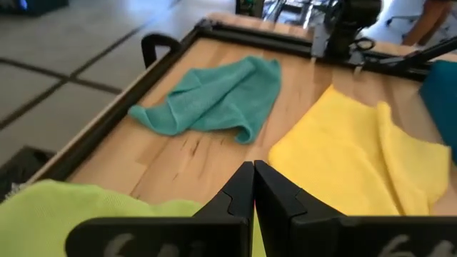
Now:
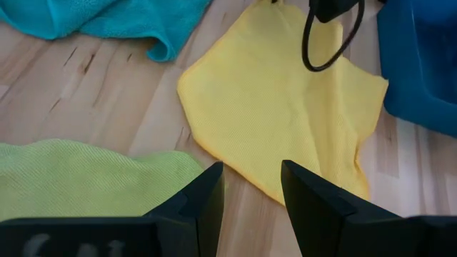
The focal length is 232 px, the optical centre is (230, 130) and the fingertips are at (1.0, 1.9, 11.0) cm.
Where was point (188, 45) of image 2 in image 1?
[263, 130]
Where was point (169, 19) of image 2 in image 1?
[248, 114]
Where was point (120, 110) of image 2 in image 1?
[218, 180]
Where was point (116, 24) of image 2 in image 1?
[213, 121]
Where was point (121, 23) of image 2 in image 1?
[216, 119]
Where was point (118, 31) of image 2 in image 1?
[215, 125]
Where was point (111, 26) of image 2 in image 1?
[209, 122]
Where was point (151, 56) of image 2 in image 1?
[238, 140]
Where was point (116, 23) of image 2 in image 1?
[213, 120]
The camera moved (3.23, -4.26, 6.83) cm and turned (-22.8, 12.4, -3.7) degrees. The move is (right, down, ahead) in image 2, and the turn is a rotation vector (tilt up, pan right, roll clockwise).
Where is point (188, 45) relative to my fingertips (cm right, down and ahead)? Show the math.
Match in image 1: (263, 130)
Lens distortion: small
With the camera's turn undone = (263, 130) rotated by (22.8, -12.4, 3.7) degrees = (216, 33)
Parallax in x = 216 - 188 = 28 px
Pixels from centre = 216 - 230 = -14 px
Depth = (focal length × move right - pixels from centre × move ahead) / parallax = (232 × 3.23 - (-14) × 6.83) / 28 = (749.36 - (-95.62)) / 28 = 844.98 / 28 = 30.2 cm
Right of the camera = (x - centre x) × depth / focal length = (188 - 230) × 30.2 / 232 = -5.5 cm
Down from the camera = (y - centre y) × depth / focal length = (45 - 130) × 30.2 / 232 = -11.1 cm
Offset = (right, down, depth) - fingertips = (-5.5, -11.1, 30.2) - (1.0, 1.9, 11.0) = (-6.5, -13.0, 19.2) cm
Between the fingers? no
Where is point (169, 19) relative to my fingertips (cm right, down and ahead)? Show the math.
Match in image 1: (248, 114)
Lens distortion: small
With the camera's turn undone = (248, 114) rotated by (22.8, -12.4, 3.7) degrees = (200, 12)
Parallax in x = 200 - 169 = 31 px
Pixels from centre = 200 - 230 = -30 px
Depth = (focal length × move right - pixels from centre × move ahead) / parallax = (232 × 3.23 - (-30) × 6.83) / 31 = (749.36 - (-204.9)) / 31 = 954.26 / 31 = 30.8 cm
Right of the camera ≈ -8.2 cm
Down from the camera ≈ -14.9 cm
Offset = (right, down, depth) - fingertips = (-8.2, -14.9, 30.8) - (1.0, 1.9, 11.0) = (-9.2, -16.8, 19.8) cm
Between the fingers? no
